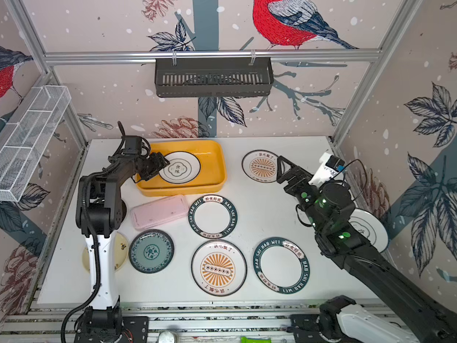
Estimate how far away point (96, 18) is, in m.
0.869
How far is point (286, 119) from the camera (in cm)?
120.0
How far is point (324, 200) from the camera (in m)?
0.566
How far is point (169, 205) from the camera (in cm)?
98.4
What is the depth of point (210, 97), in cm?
110.8
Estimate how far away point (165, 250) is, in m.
0.894
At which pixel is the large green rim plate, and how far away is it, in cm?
(281, 264), 86.1 cm
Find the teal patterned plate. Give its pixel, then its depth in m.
(151, 251), 0.893 m
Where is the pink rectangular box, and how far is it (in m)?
(169, 209), 0.979 m
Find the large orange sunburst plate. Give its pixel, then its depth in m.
(219, 268), 0.852 m
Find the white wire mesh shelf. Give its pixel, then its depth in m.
(6, 181), 0.703 m
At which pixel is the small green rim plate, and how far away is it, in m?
(211, 216), 0.974 m
